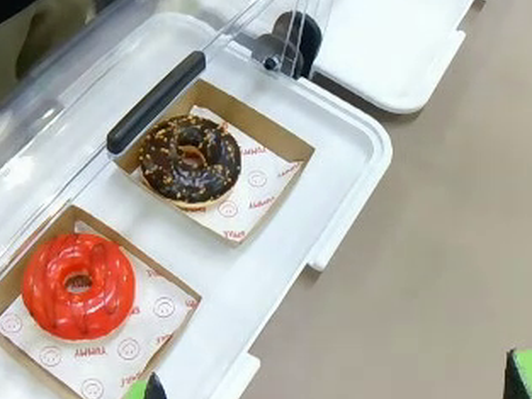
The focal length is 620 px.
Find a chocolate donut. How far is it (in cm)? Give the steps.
Position in the image: (189, 157)
Opposite edges: (140, 161), (240, 161)
Apparent size = 240 - 140 = 100 px
Actual size ≈ 9.1 cm
Distance from the camera = focal length × actual size / apparent size = 620 × 9.1 / 100 = 56.4 cm
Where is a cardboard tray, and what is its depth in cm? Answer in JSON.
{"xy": [272, 134], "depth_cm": 59.4}
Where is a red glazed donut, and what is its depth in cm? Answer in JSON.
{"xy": [72, 313], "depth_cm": 45.1}
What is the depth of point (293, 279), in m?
0.524
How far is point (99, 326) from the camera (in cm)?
45.8
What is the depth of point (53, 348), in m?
0.466
